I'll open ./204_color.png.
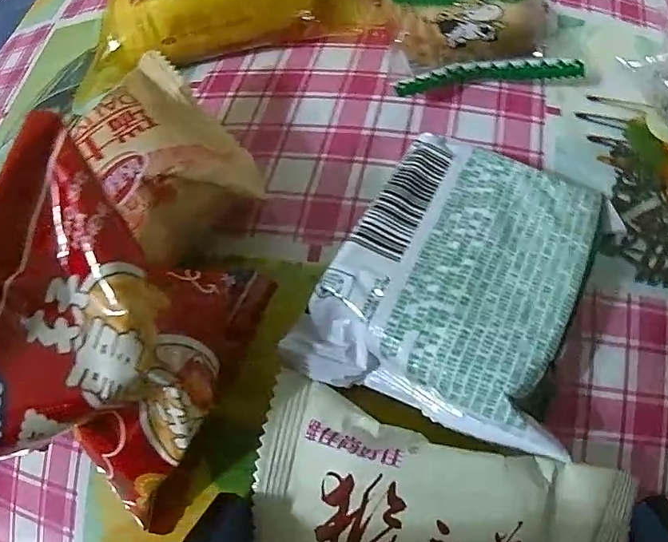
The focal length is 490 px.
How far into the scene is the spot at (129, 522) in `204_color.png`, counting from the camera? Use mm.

118

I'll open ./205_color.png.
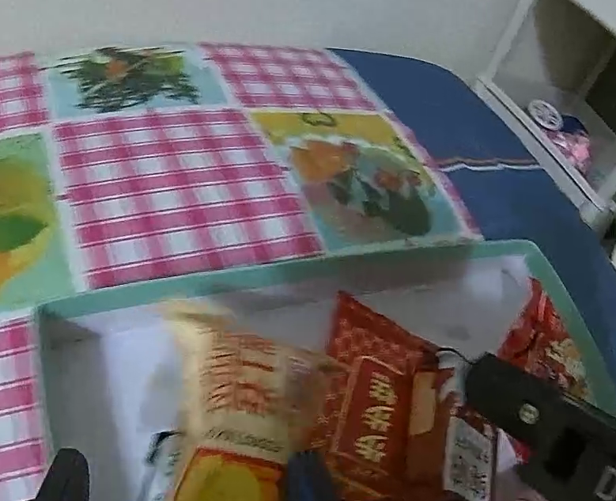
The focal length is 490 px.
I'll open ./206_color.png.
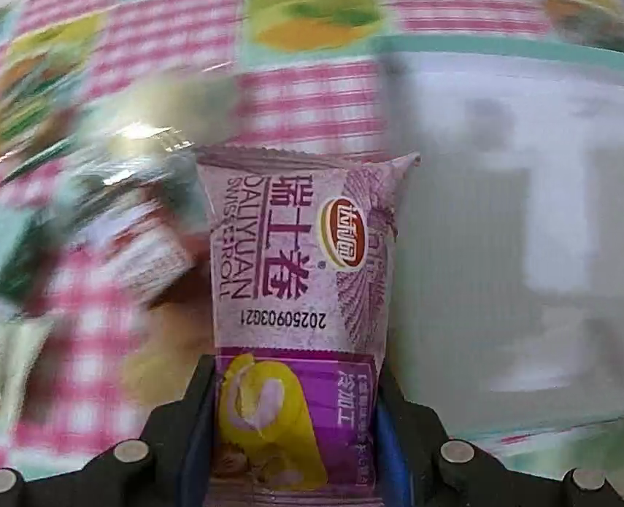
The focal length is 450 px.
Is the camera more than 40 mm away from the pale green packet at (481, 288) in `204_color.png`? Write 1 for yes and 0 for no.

1

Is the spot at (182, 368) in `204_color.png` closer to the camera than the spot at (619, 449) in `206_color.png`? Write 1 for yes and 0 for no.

1

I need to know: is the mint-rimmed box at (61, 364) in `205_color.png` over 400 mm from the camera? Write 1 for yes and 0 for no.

0

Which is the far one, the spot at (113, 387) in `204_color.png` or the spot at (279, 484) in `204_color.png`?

spot at (279, 484) in `204_color.png`

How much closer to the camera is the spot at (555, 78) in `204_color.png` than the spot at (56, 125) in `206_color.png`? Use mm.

125

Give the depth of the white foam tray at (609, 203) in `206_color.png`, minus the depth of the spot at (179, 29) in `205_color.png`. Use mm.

-125

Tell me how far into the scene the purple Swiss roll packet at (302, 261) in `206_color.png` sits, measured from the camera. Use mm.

103

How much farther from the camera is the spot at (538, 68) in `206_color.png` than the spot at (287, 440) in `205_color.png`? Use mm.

144

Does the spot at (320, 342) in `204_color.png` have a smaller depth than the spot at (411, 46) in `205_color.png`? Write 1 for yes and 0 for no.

1

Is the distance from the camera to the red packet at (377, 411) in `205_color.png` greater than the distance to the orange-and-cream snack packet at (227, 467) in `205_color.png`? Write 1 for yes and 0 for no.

1

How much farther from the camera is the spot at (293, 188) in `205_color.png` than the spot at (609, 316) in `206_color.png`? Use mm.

85

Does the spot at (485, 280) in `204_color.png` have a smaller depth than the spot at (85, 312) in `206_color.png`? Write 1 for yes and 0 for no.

1

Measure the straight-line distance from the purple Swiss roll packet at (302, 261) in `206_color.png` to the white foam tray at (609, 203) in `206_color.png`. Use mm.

221

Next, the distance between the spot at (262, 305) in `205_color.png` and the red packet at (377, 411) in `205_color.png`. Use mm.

70

